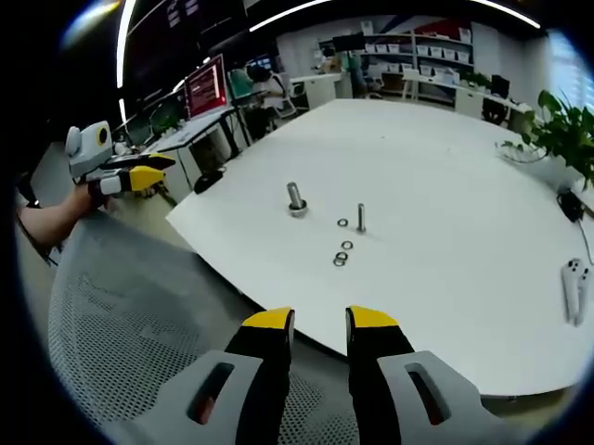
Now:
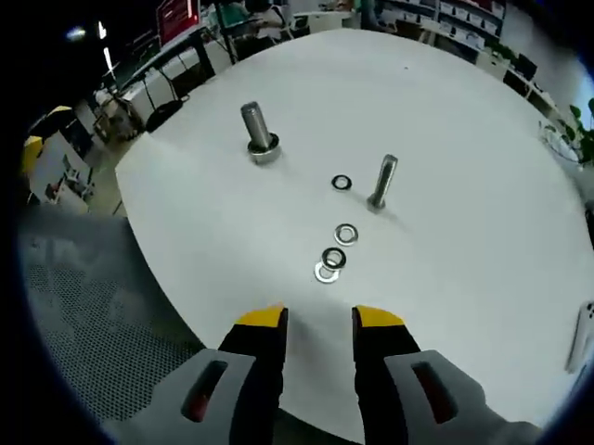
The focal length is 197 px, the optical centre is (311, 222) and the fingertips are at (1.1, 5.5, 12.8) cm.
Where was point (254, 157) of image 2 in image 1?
[293, 213]
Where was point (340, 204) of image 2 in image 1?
[342, 232]
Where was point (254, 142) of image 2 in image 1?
[293, 204]
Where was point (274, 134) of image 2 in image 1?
[303, 200]
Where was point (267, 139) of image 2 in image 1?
[300, 203]
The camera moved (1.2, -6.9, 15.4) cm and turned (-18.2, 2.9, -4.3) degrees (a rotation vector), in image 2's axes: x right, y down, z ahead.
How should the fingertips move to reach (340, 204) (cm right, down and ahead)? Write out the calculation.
Same point in image 1: (342, 232)
Lens distortion: small
Corrected for the turn = (342, 232) rotated by (18.2, -2.9, 4.3) degrees = (334, 170)
Parallax in y = 170 - 204 = -34 px
Pixels from centre = 170 - 222 = -52 px
Depth = (focal length * move down - pixels from centre * move ahead) / parallax = (197 * (-6.9) - (-52) * 15.4) / (-34) = (-1359.3 - (-800.8)) / (-34) = -558.5 / (-34) = 16.4 cm
Right of the camera = (x - centre x) * depth / focal length = (340 - 311) * 16.4 / 197 = 2.4 cm
Down from the camera = (y - centre y) * depth / focal length = (204 - 222) * 16.4 / 197 = -1.5 cm
From the fingertips = (right, down, depth) - fingertips = (2.4, -1.5, 16.4) - (1.1, 5.5, 12.8) = (1.3, -7.0, 3.6) cm
Between the fingers? no
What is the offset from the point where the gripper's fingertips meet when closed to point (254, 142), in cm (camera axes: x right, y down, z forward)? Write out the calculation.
Same point in image 1: (293, 204)
Lens distortion: too large to triangulate
Depth by eye: about 18.2 cm
Right of the camera: about -5.8 cm
Down from the camera: about -8.2 cm
From the fingertips = (right, down, depth) - fingertips = (-5.8, -8.2, 18.2) - (1.1, 5.5, 12.8) = (-6.9, -13.7, 5.4) cm
Between the fingers? no
